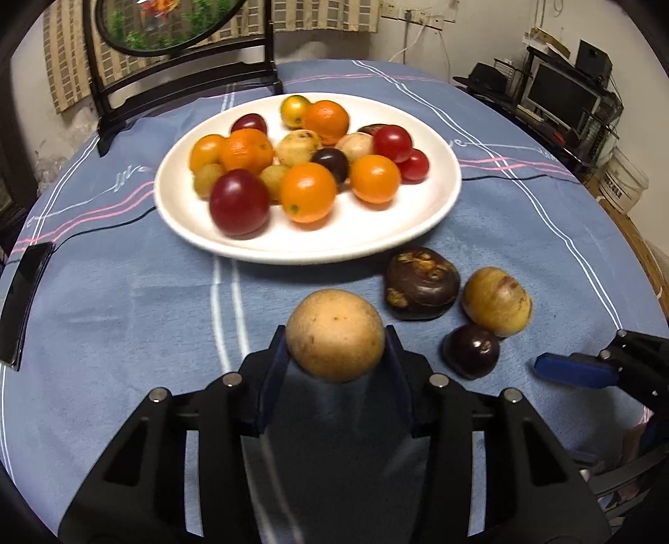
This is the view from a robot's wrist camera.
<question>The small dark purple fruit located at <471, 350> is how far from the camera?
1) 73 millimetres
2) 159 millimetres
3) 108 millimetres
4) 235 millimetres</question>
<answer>3)</answer>
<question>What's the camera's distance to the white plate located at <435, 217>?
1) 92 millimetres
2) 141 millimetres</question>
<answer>2)</answer>
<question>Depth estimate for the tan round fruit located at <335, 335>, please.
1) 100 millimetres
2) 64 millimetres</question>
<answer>1)</answer>
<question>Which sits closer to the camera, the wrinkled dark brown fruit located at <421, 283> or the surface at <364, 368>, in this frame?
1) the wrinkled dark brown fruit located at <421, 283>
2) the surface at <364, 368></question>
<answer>2)</answer>
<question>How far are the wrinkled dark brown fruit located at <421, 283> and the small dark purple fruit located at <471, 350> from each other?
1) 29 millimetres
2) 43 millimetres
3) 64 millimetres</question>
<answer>2)</answer>
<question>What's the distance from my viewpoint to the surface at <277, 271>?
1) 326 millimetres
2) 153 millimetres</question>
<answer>2)</answer>
